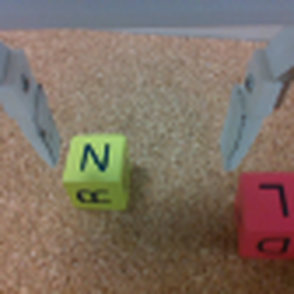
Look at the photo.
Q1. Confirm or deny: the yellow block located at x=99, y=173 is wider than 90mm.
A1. No.

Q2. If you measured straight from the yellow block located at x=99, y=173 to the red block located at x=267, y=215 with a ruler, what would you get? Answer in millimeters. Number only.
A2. 96

